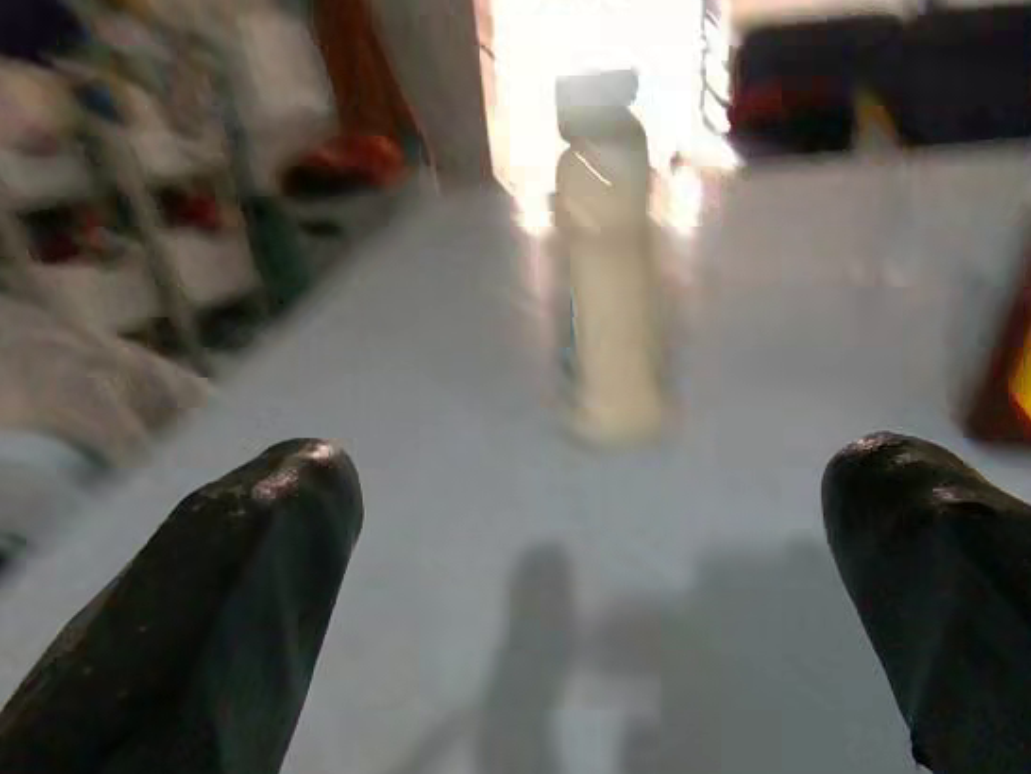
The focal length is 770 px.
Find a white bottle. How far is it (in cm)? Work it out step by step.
Pixel: (607, 270)
Edges: (592, 76), (623, 442)
Span in the image = √((623 − 592)² + (442 − 76)²) = 367 px
True span ≈ 13.4 cm
Depth = focal length × true span / span in the image = 770 × 13.4 / 367 = 28.1 cm
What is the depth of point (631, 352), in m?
0.301
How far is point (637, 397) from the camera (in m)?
0.310
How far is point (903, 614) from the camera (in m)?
0.083
